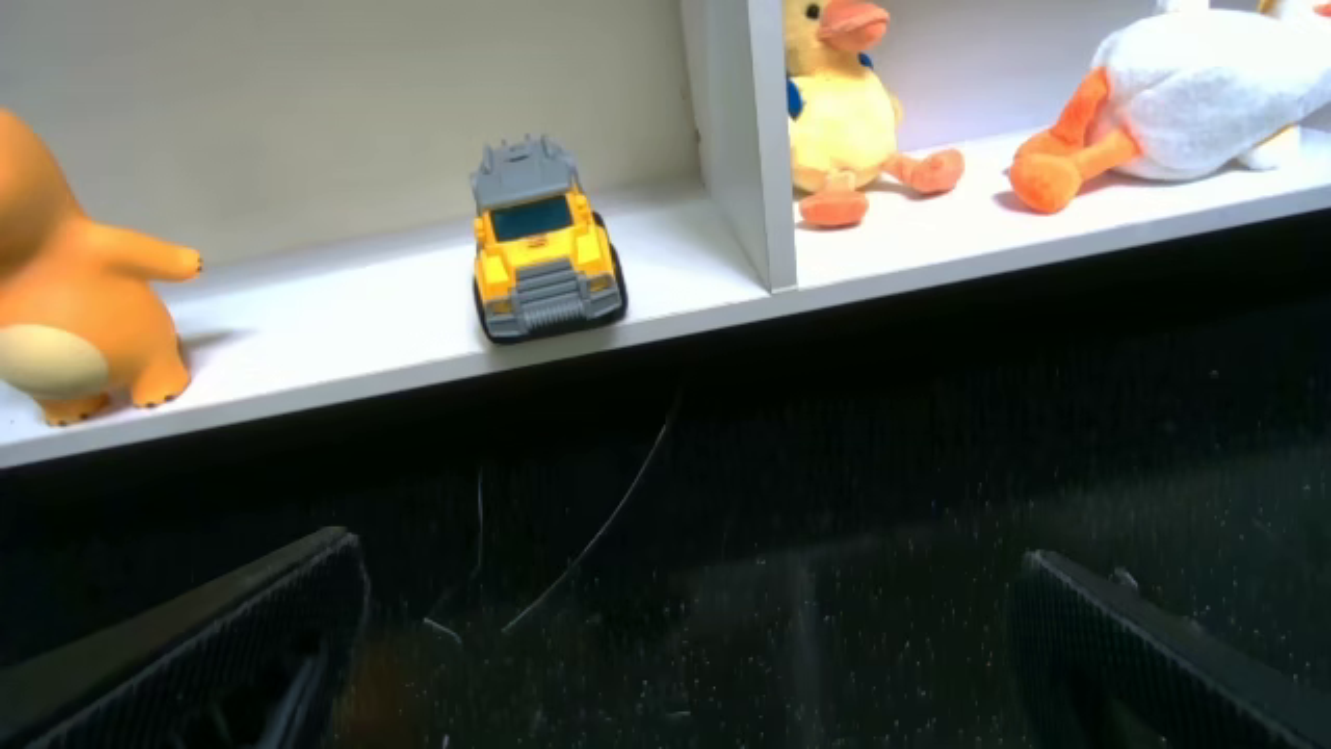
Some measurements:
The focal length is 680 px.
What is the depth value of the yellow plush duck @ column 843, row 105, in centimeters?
34.1 centimeters
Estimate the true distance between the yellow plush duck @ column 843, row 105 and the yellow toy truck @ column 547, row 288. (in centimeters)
18.8 centimeters
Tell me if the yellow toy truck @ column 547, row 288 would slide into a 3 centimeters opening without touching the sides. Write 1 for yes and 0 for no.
0
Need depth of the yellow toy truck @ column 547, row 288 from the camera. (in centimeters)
26.6 centimeters
